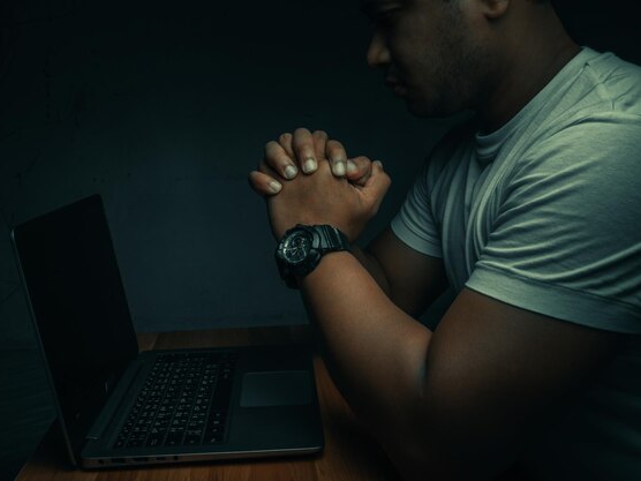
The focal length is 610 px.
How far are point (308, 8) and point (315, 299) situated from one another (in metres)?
0.91

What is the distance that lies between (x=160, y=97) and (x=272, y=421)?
92 centimetres

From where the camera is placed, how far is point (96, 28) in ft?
4.67

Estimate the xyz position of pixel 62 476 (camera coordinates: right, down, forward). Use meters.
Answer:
(-0.32, 0.30, 0.76)

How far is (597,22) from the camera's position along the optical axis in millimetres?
1475

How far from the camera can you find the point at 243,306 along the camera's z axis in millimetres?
1591

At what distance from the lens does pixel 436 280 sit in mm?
1212

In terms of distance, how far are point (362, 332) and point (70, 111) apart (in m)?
1.05

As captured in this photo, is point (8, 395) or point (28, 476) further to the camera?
point (8, 395)

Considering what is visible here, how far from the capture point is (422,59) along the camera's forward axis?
0.94 m

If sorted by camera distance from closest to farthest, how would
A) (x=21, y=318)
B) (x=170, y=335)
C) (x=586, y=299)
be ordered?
(x=586, y=299) < (x=170, y=335) < (x=21, y=318)

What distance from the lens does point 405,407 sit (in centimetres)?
72

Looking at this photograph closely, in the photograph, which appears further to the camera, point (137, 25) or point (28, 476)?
point (137, 25)

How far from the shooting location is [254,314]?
1597 millimetres

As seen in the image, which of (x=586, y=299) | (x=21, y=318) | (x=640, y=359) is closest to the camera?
(x=586, y=299)

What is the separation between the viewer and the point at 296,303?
161 centimetres

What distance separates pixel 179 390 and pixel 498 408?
49 centimetres

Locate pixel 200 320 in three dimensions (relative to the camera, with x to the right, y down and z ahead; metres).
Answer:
(-0.31, 0.21, 1.59)

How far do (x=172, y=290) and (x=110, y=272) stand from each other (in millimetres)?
473

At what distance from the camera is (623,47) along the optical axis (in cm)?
149

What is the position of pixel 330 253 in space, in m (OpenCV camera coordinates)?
(0.01, 0.02, 0.83)

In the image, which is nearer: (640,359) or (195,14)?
(640,359)

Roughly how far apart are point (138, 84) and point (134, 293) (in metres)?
0.52
